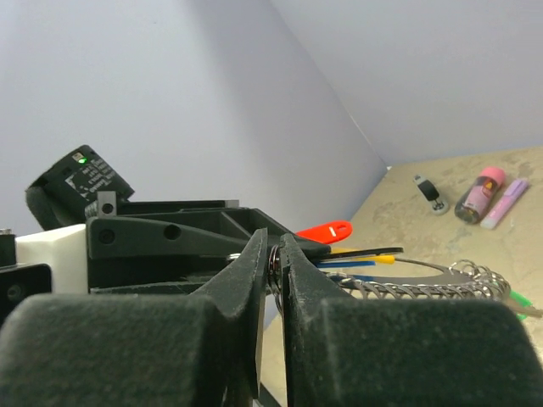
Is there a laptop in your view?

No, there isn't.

If the hand keeps moving straight where it points, how far until the fingertips are level with the point near (327, 231)? No need to be exact.

0.03 m

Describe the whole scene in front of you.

Black gripper fingers fill the lower part of the view, with a metal chain and some thin, colourful items at their tips. Beyond them is a beige surface with a dark bottle with a pink cap, a pinkish-purple tube and a small black and silver object. Plain pale walls fill the background, and a black arm with a small lit display is on the left.

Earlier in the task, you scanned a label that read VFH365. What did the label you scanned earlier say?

VFH365

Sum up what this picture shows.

A black gripper is at a metal chain with colourful items, in front of a beige surface holding a few small objects.

Tell me if the tool tip is pointed at the point near (327, 231) with no more than 0.03 m of miss.

no

